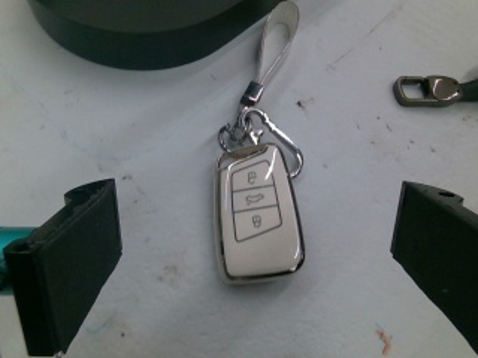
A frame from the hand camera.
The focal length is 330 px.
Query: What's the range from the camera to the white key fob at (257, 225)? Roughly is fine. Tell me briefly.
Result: Roughly 6 inches from the viewpoint.
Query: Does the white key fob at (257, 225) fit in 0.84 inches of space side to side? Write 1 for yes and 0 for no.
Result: 0
